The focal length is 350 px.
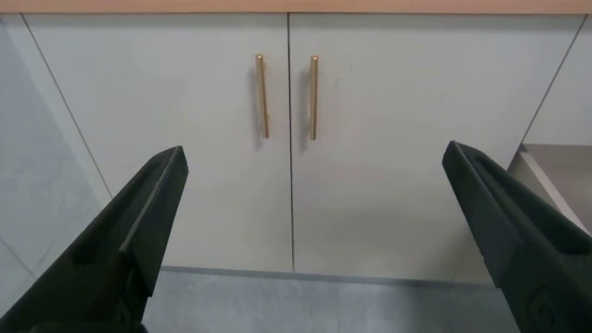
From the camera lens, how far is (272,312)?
38.85 inches

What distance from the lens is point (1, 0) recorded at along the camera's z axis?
50.2 cm

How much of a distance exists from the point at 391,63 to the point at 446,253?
0.549 meters

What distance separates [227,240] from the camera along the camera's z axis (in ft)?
2.842

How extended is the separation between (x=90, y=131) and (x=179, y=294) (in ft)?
1.906

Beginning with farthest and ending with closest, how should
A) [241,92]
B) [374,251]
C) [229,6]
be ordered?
[374,251]
[241,92]
[229,6]

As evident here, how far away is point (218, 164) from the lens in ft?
2.303

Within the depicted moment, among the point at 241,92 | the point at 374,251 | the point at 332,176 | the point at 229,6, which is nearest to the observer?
the point at 229,6

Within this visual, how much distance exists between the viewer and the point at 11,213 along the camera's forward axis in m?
0.556

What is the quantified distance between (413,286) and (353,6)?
2.799ft

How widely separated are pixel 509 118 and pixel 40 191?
33.14 inches

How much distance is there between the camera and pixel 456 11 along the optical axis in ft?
1.591

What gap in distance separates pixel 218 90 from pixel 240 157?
15.0 centimetres

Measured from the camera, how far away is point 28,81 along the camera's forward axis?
579 millimetres

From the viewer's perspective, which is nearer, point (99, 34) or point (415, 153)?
point (99, 34)

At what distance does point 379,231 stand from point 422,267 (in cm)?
20.1

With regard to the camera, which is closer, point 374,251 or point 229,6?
point 229,6

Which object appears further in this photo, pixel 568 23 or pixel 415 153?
pixel 415 153

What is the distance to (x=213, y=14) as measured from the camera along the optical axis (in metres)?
0.504

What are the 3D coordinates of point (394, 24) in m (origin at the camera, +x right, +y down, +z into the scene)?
(0.141, -0.205, 0.502)

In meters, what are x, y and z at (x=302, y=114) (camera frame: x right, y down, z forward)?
(0.010, -0.092, 0.617)

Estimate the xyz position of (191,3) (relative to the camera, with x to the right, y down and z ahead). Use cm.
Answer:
(-15.1, -23.3, 49.4)

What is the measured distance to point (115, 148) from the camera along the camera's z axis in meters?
0.680
